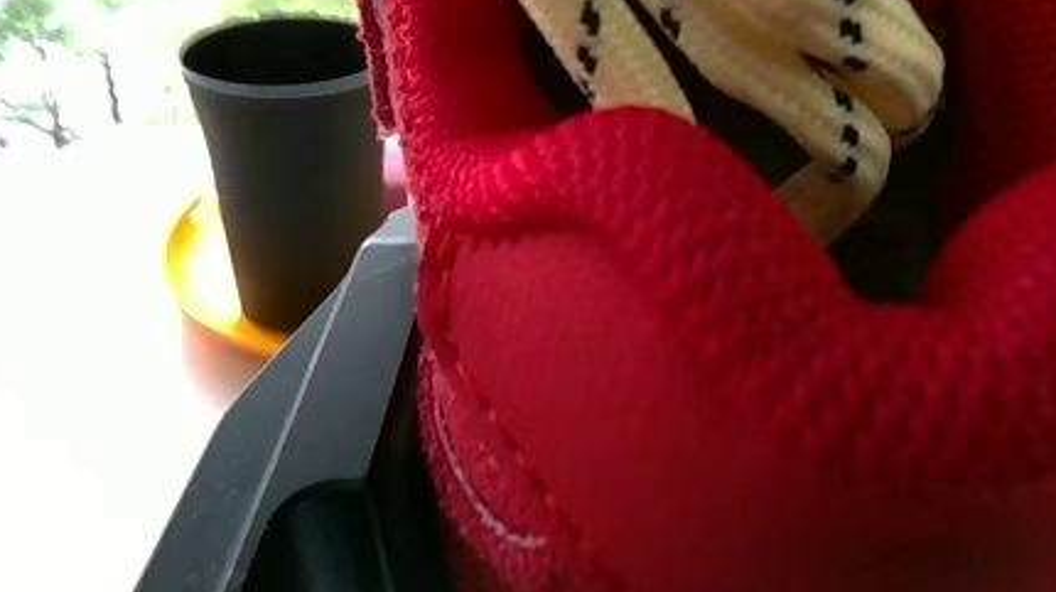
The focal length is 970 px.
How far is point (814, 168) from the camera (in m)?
0.066
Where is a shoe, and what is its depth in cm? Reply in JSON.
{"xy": [799, 310], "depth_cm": 5.3}
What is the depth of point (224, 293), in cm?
42.4
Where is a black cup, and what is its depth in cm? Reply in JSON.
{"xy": [283, 153], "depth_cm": 36.3}
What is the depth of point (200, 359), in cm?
39.8
